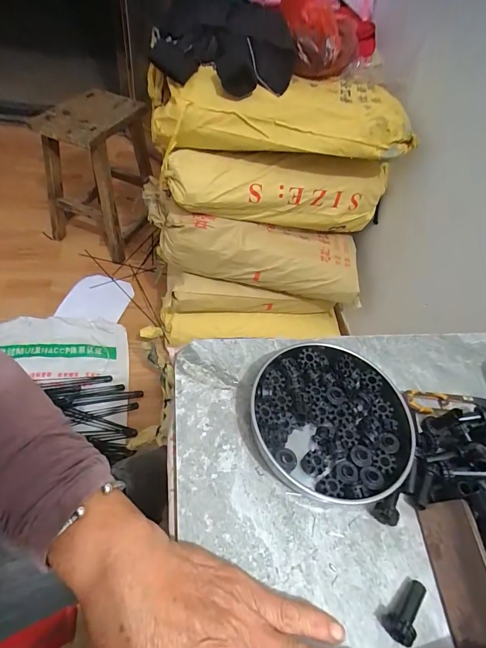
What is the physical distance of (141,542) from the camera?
0.713 ft

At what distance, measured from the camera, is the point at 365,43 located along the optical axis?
3.554 ft

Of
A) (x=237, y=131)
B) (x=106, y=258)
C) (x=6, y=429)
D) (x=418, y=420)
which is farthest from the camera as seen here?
(x=106, y=258)

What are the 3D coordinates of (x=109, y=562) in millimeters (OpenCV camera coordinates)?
(-76, 136, 202)

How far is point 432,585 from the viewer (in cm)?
25.3

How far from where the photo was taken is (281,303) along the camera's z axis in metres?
1.177

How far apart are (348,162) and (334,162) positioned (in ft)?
0.149

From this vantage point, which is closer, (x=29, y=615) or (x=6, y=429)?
(x=6, y=429)

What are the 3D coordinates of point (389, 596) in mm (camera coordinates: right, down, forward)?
(102, 189, 244)

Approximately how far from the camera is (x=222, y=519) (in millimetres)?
260

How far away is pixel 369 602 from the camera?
241 mm

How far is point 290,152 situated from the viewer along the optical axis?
878mm

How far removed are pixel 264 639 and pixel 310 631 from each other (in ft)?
0.104

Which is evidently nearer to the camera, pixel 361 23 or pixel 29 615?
pixel 29 615

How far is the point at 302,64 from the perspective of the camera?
2.576ft

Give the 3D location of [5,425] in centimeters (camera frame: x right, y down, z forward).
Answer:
(-16.0, 6.8, 23.7)

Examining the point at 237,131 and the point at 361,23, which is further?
the point at 361,23

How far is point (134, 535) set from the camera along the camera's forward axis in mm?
218

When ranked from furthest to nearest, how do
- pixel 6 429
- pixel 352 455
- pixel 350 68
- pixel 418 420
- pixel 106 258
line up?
pixel 106 258 → pixel 350 68 → pixel 418 420 → pixel 352 455 → pixel 6 429

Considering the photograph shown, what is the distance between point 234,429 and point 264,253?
77.6 cm

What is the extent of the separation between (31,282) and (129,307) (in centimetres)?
45.3

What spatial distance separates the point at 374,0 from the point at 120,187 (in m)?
1.352

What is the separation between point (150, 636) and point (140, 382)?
1.049 meters
